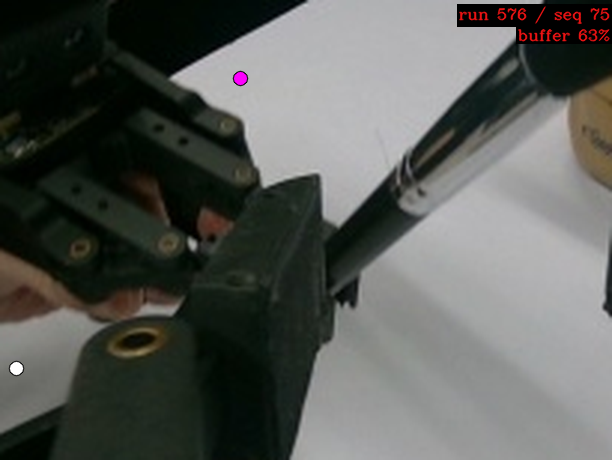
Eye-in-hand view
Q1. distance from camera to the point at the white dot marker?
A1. about 352 millimetres

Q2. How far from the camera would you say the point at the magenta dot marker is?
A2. about 494 millimetres

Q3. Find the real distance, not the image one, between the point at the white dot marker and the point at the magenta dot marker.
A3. about 249 millimetres

